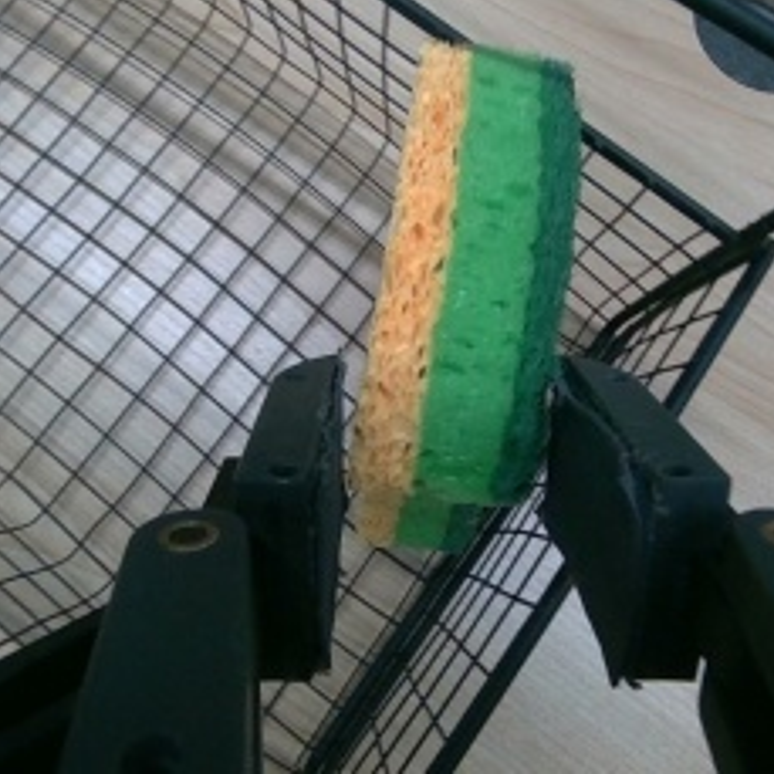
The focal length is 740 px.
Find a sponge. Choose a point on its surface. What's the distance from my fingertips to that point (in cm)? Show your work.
Where the fingertips would meet: pixel (445, 410), depth: about 11.2 cm
Sponge: pixel (451, 424), depth: about 9.0 cm
Ahead = object depth - fingertip depth = 9.0 - 11.2 = -2.2 cm
Right of the fingertips: about -0.1 cm
Down from the fingertips: about 0.0 cm
Straight-line distance = sqrt(ahead^2 + right^2 + down^2) = sqrt((-2.2)^2 + (-0.1)^2 + 0.0^2) = 2.2 cm
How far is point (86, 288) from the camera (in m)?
0.203
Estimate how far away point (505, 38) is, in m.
0.228
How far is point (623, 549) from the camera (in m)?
0.075
